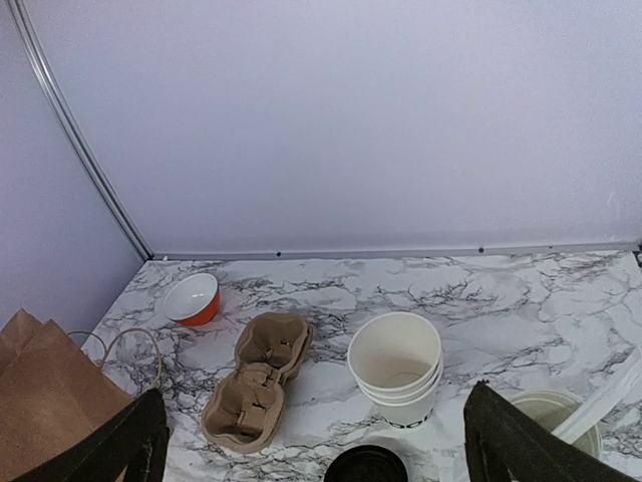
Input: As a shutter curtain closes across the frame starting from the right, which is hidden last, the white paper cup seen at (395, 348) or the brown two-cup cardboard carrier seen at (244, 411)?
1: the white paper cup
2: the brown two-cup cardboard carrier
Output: 2
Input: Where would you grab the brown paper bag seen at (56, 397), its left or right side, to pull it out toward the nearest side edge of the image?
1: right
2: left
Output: 2
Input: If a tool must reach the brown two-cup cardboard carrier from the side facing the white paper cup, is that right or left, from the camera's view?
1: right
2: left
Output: 1
